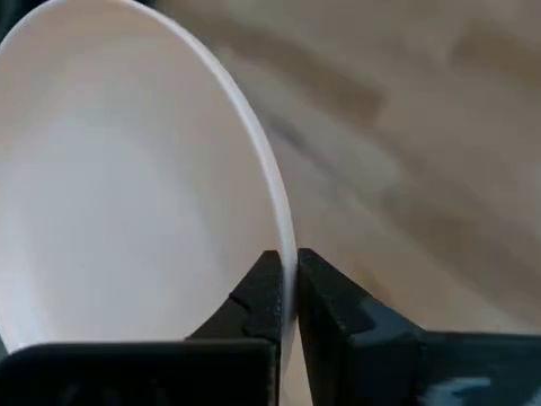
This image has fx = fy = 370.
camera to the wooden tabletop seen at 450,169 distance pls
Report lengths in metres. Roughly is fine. About 0.28 metres from the camera.
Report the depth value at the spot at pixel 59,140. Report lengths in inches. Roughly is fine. Depth: 6 inches.
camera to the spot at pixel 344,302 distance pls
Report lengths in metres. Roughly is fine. It's about 0.07 metres away.
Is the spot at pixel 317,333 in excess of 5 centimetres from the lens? Yes
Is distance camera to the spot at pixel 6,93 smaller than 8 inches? Yes
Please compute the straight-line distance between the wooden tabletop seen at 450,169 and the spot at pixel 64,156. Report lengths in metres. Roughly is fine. The distance is about 0.26 metres.
